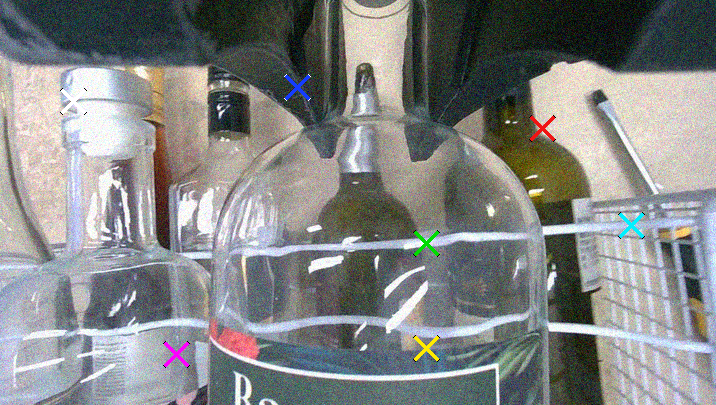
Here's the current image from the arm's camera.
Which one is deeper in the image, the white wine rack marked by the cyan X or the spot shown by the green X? white wine rack marked by the cyan X
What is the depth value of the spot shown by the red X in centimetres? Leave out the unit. 25.4
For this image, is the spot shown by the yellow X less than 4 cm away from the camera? No
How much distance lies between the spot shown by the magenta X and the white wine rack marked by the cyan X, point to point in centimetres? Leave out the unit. 17.6
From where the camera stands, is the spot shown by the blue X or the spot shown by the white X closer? spot shown by the blue X
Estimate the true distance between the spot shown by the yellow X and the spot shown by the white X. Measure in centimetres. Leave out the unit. 16.0
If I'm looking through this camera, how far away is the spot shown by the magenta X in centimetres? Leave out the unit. 13.3
